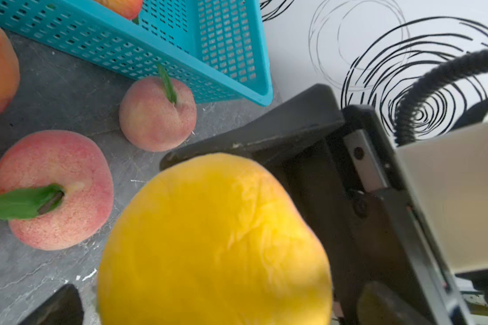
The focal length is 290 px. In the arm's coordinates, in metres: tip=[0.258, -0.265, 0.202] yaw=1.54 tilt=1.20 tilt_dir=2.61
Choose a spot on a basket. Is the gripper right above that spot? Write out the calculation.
Basket: pixel (93, 37)
Where the gripper would land: (220, 295)
Offset right in the image ≈ -0.007 m
Offset up in the image ≈ 0.182 m
Image right, in the arm's axes = (cos(yaw), sin(yaw)) = (cos(1.54), sin(1.54)) = (0.031, 1.000)
Image up, in the arm's axes = (-sin(yaw), cos(yaw)) = (-1.000, 0.031)
Move = offset right * image right + offset up * image up = -0.007 * (0.031, 1.000) + 0.182 * (-1.000, 0.031) = (-0.182, -0.001) m
Goal = tip + move = (0.258, -0.265) + (-0.182, -0.001) = (0.076, -0.266) m
Distance to move = sqrt((-0.182)^2 + (-0.001)^2) = 0.182 m
Lined up (within 0.02 m)? 0.182 >= 0.02, so no
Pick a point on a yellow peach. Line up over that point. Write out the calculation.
Yellow peach: pixel (211, 273)
Where the gripper would land: (220, 295)
Offset right in the image ≈ -0.020 m
Offset up in the image ≈ 0.004 m
Image right, in the arm's axes = (cos(yaw), sin(yaw)) = (cos(1.54), sin(1.54)) = (0.031, 1.000)
Image up, in the arm's axes = (-sin(yaw), cos(yaw)) = (-1.000, 0.031)
Move = offset right * image right + offset up * image up = -0.020 * (0.031, 1.000) + 0.004 * (-1.000, 0.031) = (-0.005, -0.020) m
Goal = tip + move = (0.258, -0.265) + (-0.005, -0.020) = (0.253, -0.285) m
Distance to move = sqrt((-0.005)^2 + (-0.020)^2) = 0.021 m
Lined up to begin with (within 0.02 m)? 0.021 >= 0.02, so no
